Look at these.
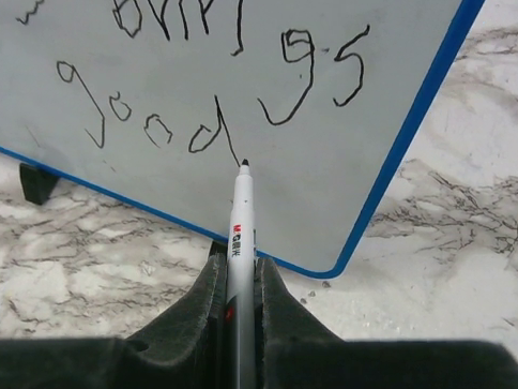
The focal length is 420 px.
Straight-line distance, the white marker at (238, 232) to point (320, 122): 6.1 cm.
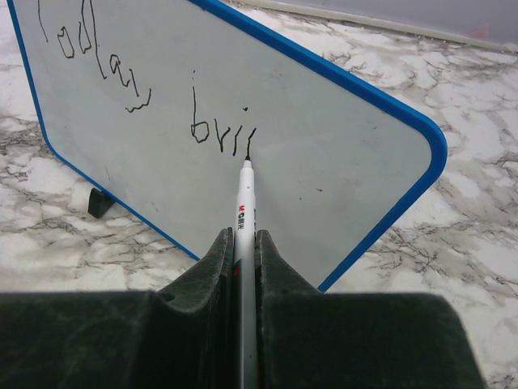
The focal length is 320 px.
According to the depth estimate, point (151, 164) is 24.5 cm from the camera.
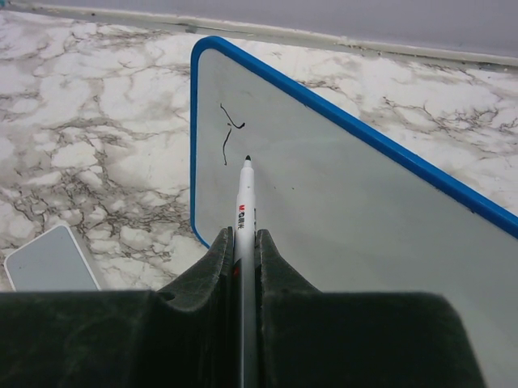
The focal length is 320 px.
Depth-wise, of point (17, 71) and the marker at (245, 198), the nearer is the marker at (245, 198).
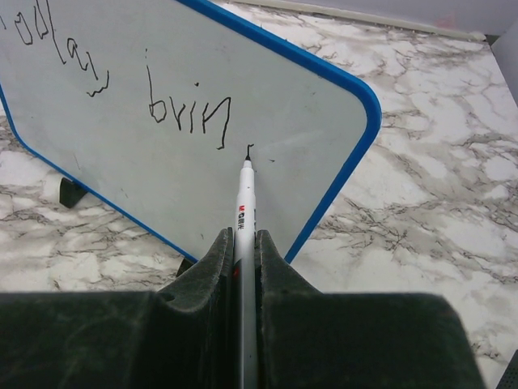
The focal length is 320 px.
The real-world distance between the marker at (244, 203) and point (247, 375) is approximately 8.4 cm.
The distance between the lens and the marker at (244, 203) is 15.5 cm.
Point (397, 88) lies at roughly 47.1 cm from the camera.
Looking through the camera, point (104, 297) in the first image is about 27.5 cm away.
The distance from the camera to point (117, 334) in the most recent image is 3.4 cm.
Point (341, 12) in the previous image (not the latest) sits 46.8 cm from the camera.
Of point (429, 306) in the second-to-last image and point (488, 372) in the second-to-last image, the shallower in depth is point (429, 306) in the second-to-last image.
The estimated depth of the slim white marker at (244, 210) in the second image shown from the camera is 15.1 cm.
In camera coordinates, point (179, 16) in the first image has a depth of 16.8 cm.
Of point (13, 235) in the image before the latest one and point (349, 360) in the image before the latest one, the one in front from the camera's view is point (349, 360) in the image before the latest one.
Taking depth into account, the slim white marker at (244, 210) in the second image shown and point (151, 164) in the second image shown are 12.6 cm apart.
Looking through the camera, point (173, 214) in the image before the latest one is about 35.9 cm away.
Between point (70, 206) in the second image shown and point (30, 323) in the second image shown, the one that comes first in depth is point (30, 323) in the second image shown.
